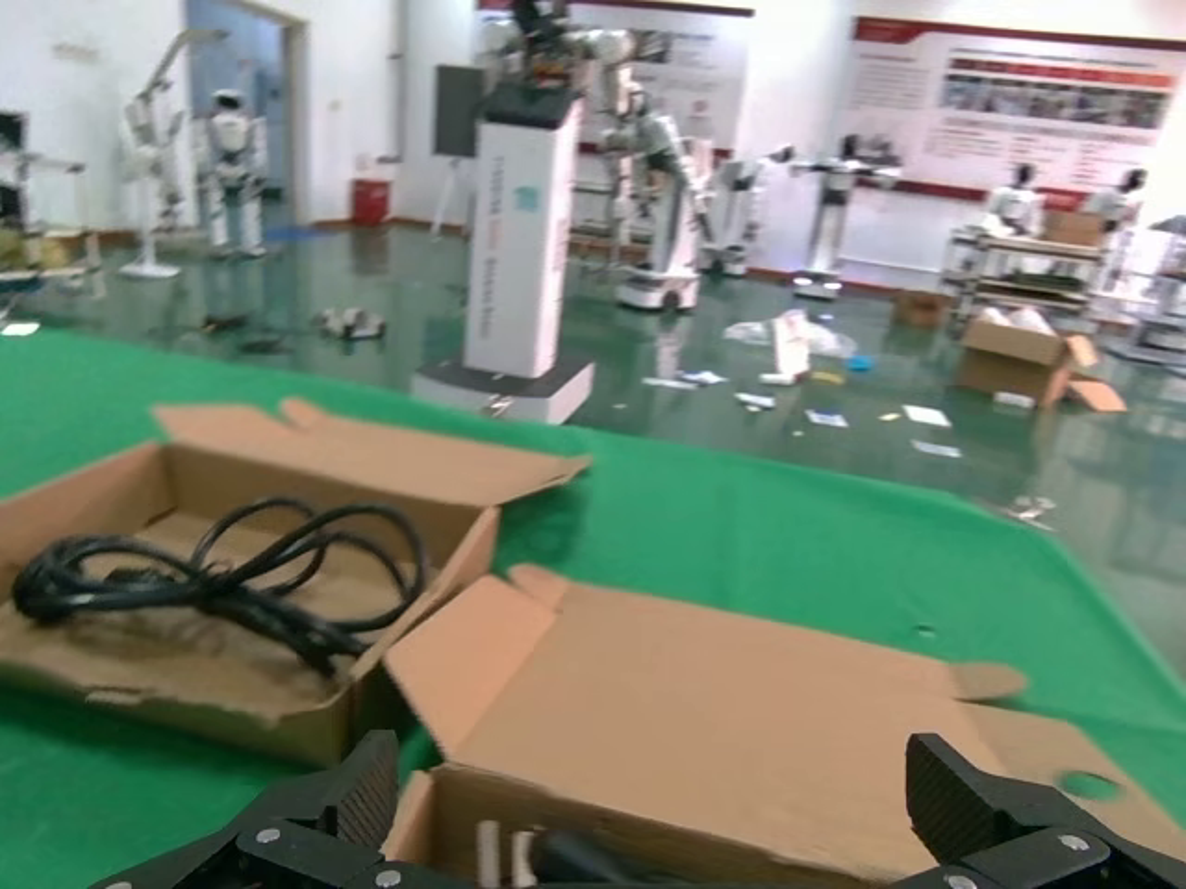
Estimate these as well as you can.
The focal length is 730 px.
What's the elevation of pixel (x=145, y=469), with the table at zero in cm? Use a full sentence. Pixel (x=145, y=469) is 4 cm above the table.
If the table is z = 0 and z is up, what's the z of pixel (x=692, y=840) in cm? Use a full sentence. Relative to the table, the height of pixel (x=692, y=840) is 5 cm.
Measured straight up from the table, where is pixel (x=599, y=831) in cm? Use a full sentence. Relative to the table, the height of pixel (x=599, y=831) is 4 cm.
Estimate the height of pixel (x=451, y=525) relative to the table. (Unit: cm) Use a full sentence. Measured up from the table, pixel (x=451, y=525) is at 3 cm.
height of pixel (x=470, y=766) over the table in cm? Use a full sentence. Pixel (x=470, y=766) is 5 cm above the table.
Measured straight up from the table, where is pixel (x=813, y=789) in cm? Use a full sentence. Relative to the table, the height of pixel (x=813, y=789) is 4 cm.
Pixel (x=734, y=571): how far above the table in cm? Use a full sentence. Measured up from the table, pixel (x=734, y=571) is at 0 cm.
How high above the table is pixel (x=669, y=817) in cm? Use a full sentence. Pixel (x=669, y=817) is 5 cm above the table.
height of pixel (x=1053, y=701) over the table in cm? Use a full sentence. Pixel (x=1053, y=701) is 0 cm above the table.
